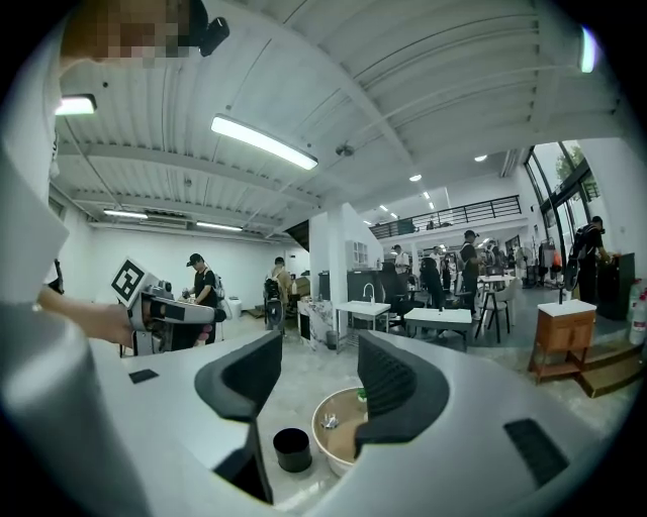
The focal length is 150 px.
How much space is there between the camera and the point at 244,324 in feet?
11.980

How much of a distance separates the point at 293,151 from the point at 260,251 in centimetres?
460.7

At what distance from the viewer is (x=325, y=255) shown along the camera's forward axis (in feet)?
11.931

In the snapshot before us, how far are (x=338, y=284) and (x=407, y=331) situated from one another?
138.7cm

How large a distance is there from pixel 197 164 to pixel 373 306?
128.99 inches

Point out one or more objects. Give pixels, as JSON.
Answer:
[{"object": "tub", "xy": [326, 424]}, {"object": "black container", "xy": [292, 449]}]

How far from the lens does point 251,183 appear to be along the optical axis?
217.9 cm

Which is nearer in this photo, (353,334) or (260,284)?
(353,334)

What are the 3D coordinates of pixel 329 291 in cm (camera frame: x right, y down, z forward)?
(22.4, 72.9, 317.7)

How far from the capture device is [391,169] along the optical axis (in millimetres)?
2021

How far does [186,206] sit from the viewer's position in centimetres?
279.0

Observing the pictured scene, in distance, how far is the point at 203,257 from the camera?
4185 millimetres

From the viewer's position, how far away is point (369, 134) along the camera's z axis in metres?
1.524

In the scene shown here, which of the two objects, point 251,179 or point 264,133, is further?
point 251,179

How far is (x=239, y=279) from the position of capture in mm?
4923

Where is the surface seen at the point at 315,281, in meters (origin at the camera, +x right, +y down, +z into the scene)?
(-0.059, 0.562, 3.497)

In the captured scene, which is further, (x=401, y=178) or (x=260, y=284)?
(x=260, y=284)

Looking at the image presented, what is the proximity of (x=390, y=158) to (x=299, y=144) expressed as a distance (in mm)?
1315
